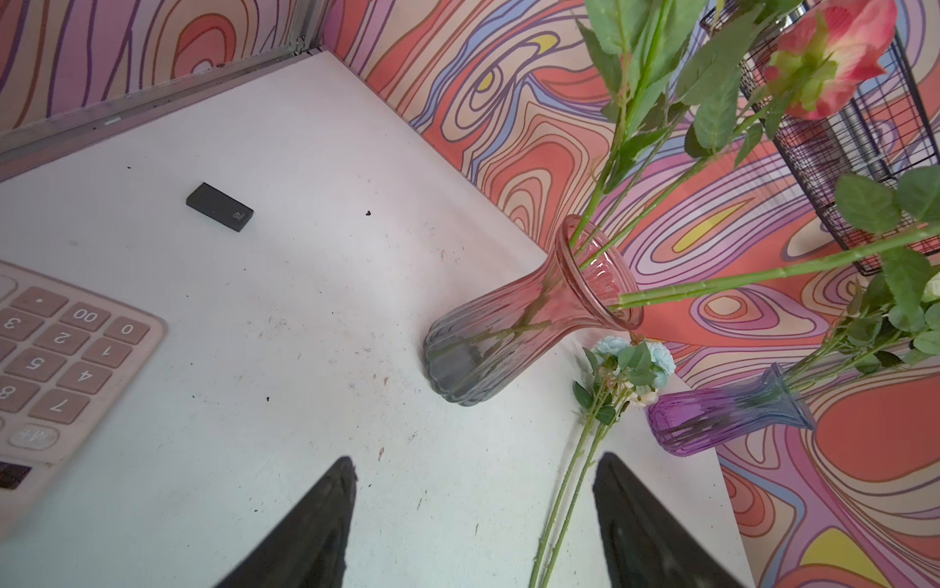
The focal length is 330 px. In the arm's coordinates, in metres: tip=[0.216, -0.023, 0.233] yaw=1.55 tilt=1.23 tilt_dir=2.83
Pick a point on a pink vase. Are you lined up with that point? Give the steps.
Pink vase: at (484, 341)
Where the gripper would land if it went straight down: (266, 531)
Offset right in the picture ≈ 0.119 m
Offset up in the picture ≈ 0.138 m
Picture right, in the arm's axes = (cos(yaw), sin(yaw)) = (cos(1.55), sin(1.55)) = (0.021, 1.000)
Picture up, in the arm's axes = (-sin(yaw), cos(yaw)) = (-1.000, 0.021)
Move = offset right * picture right + offset up * picture up = 0.119 * (0.021, 1.000) + 0.138 * (-1.000, 0.021) = (-0.136, 0.122) m
Goal = tip + move = (0.216, -0.023) + (-0.136, 0.122) = (0.080, 0.099) m
Length of the move = sqrt((-0.136)^2 + 0.122^2) = 0.183 m
Lined up (within 0.02 m)? 0.183 >= 0.02, so no
